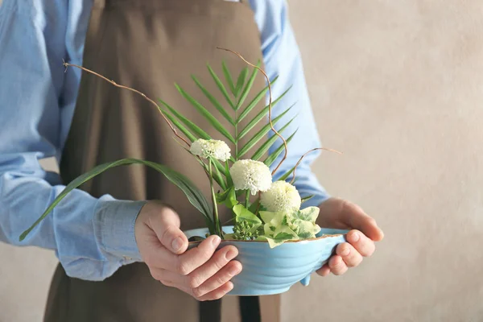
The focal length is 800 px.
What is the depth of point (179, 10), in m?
1.559
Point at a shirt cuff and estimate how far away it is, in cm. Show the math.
Pixel: (117, 229)
Endpoints: (113, 200), (125, 263)
Span in pixels = √((125 - 113)² + (263 - 200)²) = 64 px
Real span ≈ 10.5 cm
Distance = focal length · real span / span in pixels = 800 · 10.5 / 64 = 131.2 cm
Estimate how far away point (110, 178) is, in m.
1.489
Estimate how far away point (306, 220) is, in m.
1.264
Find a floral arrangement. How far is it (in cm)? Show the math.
Pixel: (230, 169)
Endpoints: (63, 63), (317, 215)
Span in pixels = √((317 - 63)² + (215 - 63)²) = 296 px
Real span ≈ 46.0 cm
Distance = focal length · real span / span in pixels = 800 · 46.0 / 296 = 124.3 cm
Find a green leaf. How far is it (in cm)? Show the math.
Pixel: (160, 168)
Endpoints: (59, 194), (199, 189)
Span in pixels = √((199 - 59)² + (194 - 189)²) = 140 px
Real span ≈ 21.7 cm
Distance = focal length · real span / span in pixels = 800 · 21.7 / 140 = 124.0 cm
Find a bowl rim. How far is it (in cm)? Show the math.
Pixel: (266, 242)
Endpoints: (187, 242), (345, 234)
Span in pixels = √((345 - 187)² + (242 - 234)²) = 158 px
Real span ≈ 24.6 cm
Distance = focal length · real span / span in pixels = 800 · 24.6 / 158 = 124.6 cm
